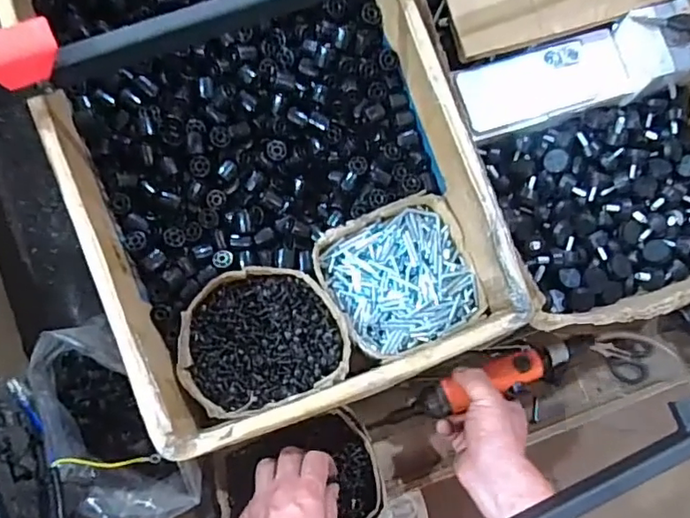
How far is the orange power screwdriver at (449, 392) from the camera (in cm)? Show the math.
Opposite edges: (368, 429), (568, 345)
True size across the view: about 24.9 cm
Apparent size = sqrt((568 - 368)^2 + (429 - 345)^2) = 217 px
Focal length: about 560 px
Depth = focal length * true size / apparent size = 560 * 24.9 / 217 = 64.3 cm
